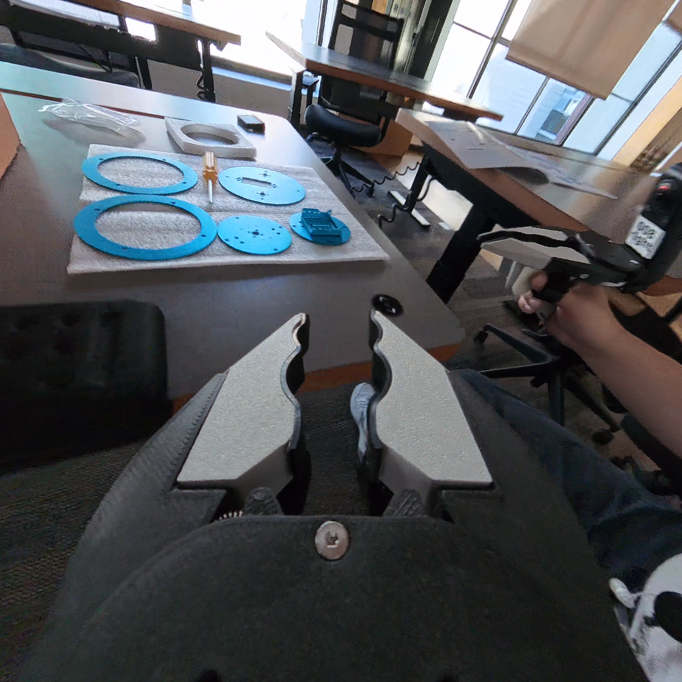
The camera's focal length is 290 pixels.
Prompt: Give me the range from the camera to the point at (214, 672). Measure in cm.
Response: I'd estimate 3.8 cm.

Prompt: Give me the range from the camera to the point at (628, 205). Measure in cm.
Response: I'd estimate 66.4 cm.

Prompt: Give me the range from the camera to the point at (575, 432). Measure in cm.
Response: I'd estimate 120.7 cm.

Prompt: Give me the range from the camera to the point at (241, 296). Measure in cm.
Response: I'd estimate 25.9 cm.

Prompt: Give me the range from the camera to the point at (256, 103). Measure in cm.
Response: I'd estimate 280.4 cm.

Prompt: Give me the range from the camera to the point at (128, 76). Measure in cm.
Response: I'd estimate 134.0 cm.

